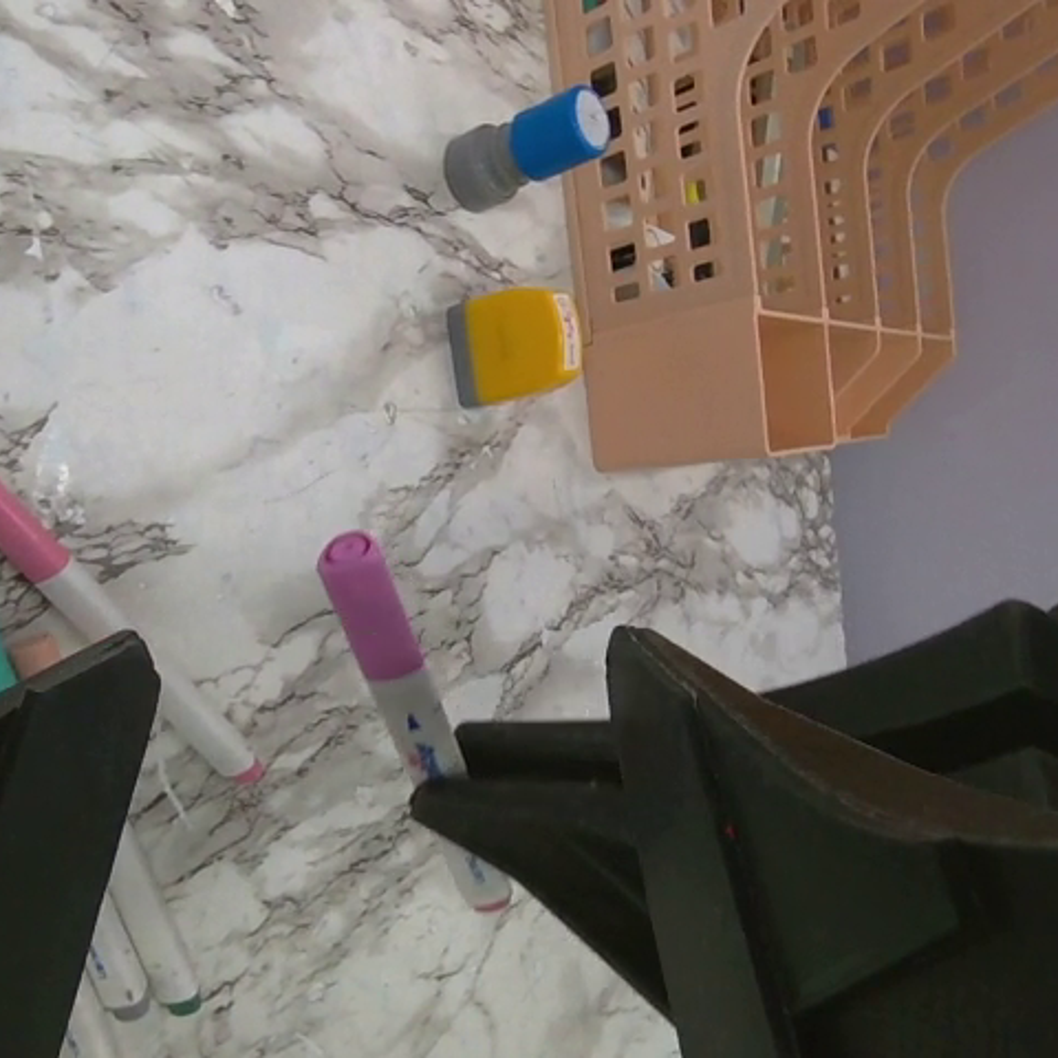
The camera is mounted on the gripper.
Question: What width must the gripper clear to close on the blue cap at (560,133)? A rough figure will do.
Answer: Roughly 1 in

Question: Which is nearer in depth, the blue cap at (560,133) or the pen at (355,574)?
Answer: The pen

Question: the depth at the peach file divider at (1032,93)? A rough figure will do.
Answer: Roughly 21 in

